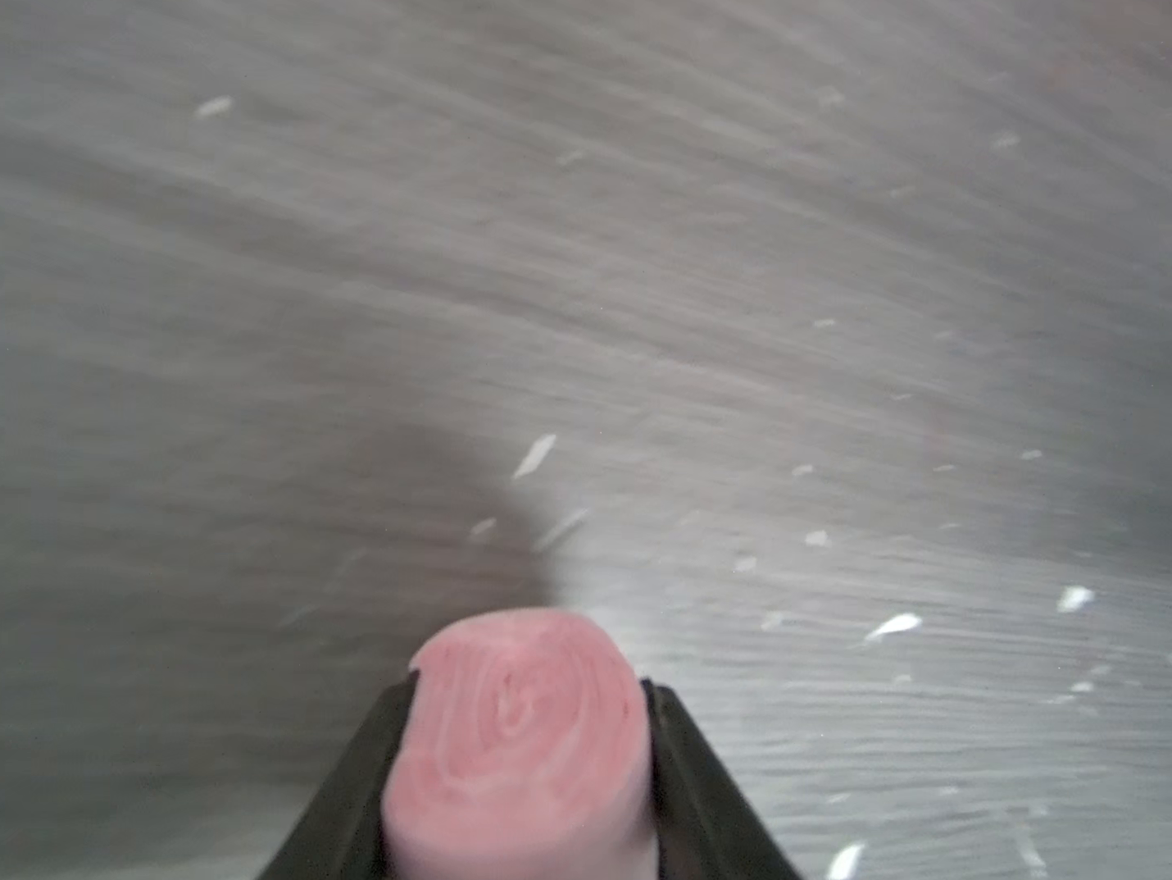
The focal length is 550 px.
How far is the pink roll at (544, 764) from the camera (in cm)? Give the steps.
True span ≈ 3.3 cm
Edges: (393, 764), (650, 764)
Span in the image = 650 − 393 = 257 px
Depth = focal length × true span / span in the image = 550 × 3.3 / 257 = 7.1 cm
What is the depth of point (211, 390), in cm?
9.2
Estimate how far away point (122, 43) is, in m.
0.085
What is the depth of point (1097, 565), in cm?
16.6
